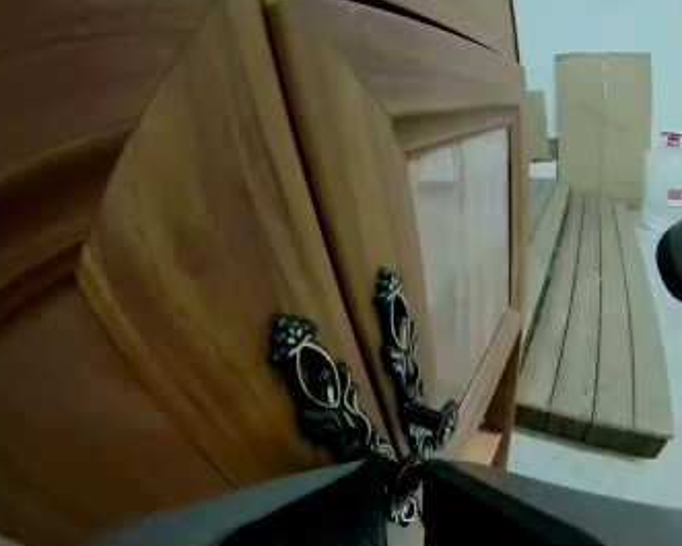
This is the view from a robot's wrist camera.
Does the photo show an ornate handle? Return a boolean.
true

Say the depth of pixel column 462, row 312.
Estimated at 18.2 centimeters.

